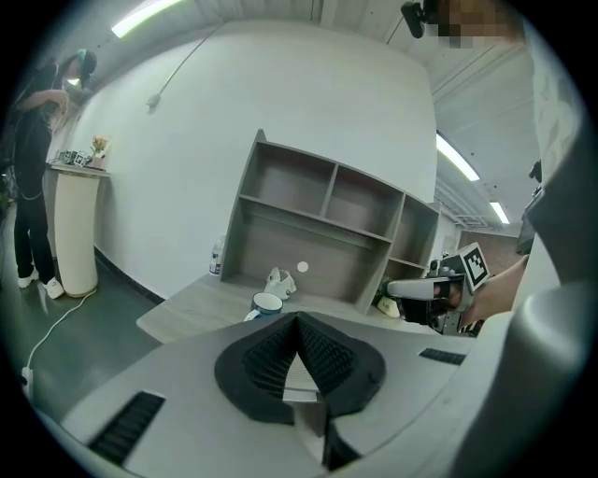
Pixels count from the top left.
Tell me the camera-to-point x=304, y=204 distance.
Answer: About 61.0 cm
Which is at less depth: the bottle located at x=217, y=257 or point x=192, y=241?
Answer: The bottle located at x=217, y=257
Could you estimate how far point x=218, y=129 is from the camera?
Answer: About 56.8 cm
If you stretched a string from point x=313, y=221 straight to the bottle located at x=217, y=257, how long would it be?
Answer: About 42.4 cm
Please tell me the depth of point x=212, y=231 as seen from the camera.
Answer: About 62.2 cm
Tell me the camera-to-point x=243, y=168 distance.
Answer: About 59.1 cm
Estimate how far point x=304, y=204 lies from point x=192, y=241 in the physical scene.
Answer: About 59.2 cm
